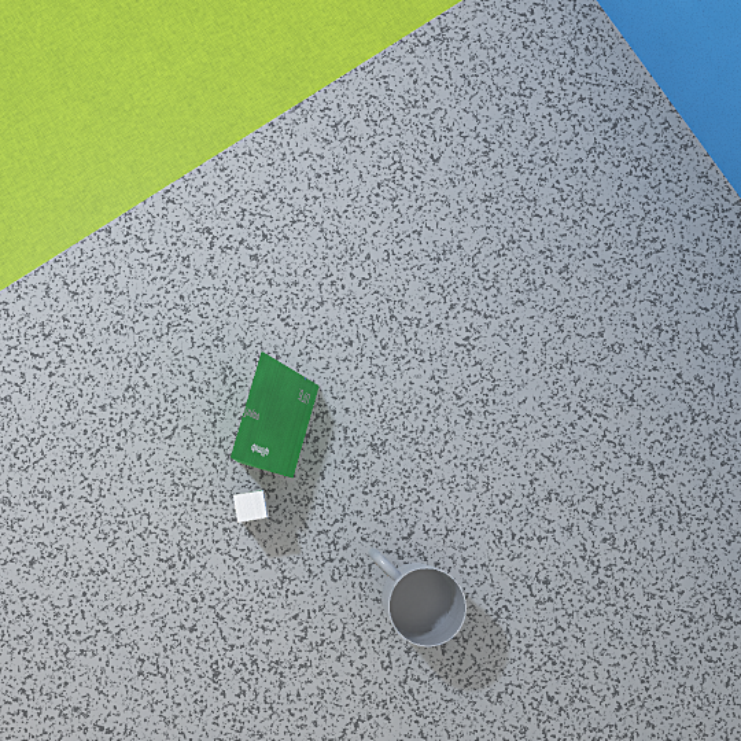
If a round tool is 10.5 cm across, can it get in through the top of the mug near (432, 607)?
no
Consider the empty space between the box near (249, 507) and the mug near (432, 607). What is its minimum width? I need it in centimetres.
~9.9 cm
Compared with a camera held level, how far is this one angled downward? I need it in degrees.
~82°
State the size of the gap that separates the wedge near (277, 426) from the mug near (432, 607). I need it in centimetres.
~10.4 cm
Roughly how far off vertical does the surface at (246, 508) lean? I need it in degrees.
~90°
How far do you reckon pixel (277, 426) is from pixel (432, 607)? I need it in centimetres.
~23.5 cm
